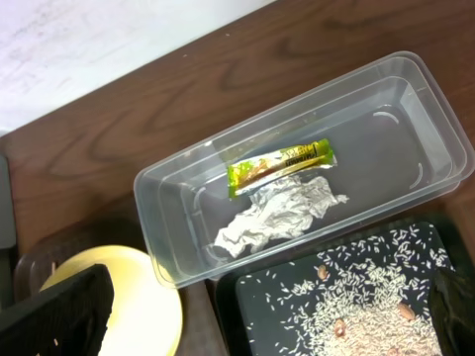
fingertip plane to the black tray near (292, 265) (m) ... 0.239
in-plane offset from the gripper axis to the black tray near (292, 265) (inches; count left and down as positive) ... (-1.2, 7.4)
